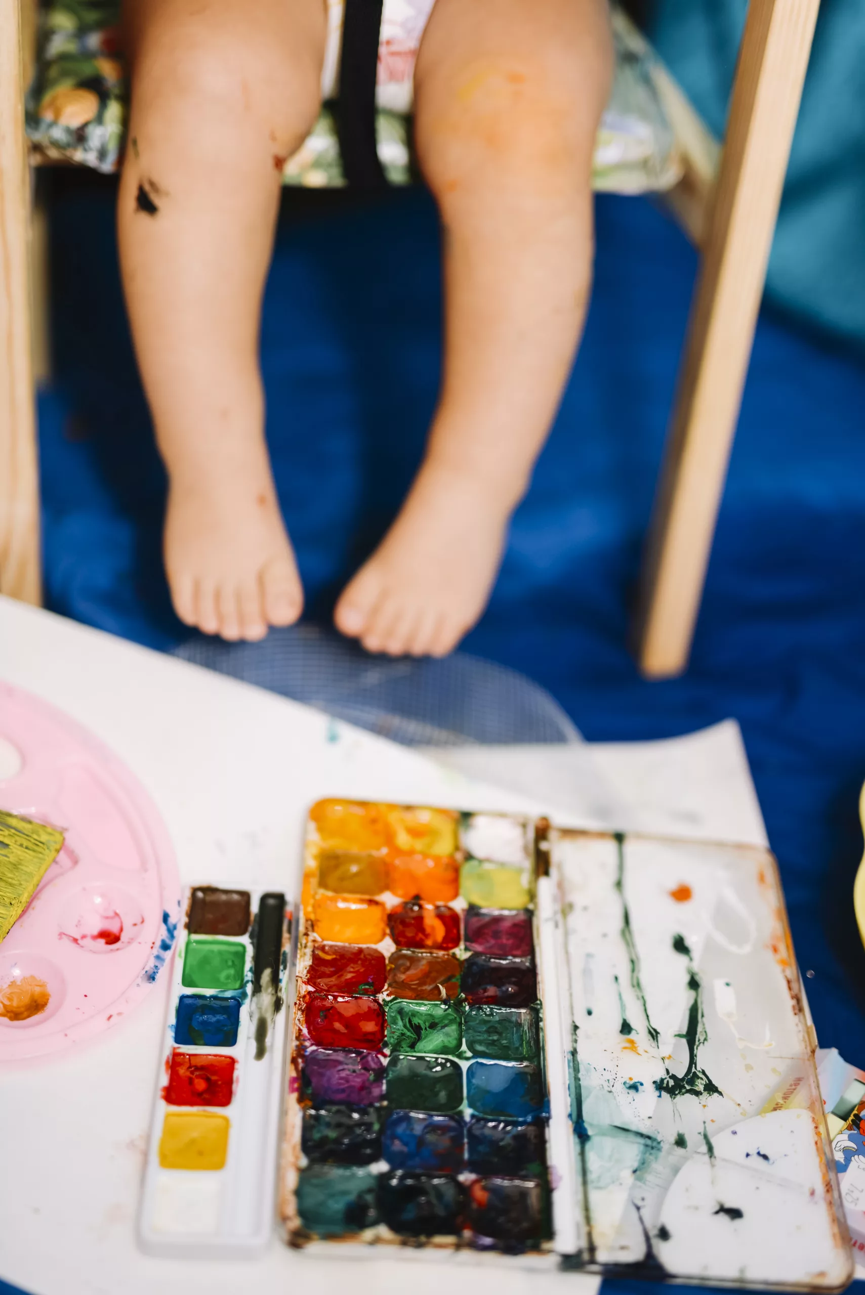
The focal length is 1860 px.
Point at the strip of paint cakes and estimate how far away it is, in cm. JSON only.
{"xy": [219, 1080], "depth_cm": 71.9}
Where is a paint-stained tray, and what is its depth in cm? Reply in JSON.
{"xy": [690, 1069], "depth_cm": 75.6}
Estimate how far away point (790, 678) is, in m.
1.05
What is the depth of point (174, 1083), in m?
0.72
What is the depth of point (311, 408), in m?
1.11
